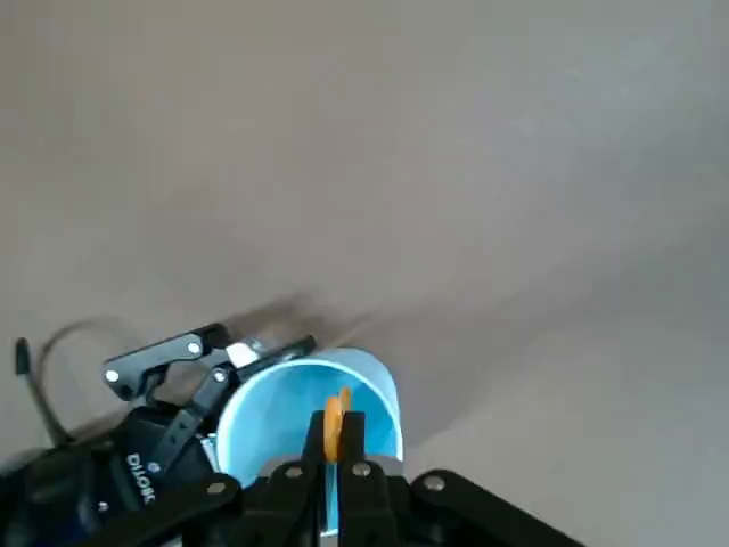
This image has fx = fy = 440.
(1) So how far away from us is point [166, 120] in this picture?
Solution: I'd say 28.4 centimeters.
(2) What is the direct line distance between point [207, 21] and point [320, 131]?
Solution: That's roughly 10.5 centimeters.
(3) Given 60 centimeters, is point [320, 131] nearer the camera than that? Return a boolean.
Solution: True
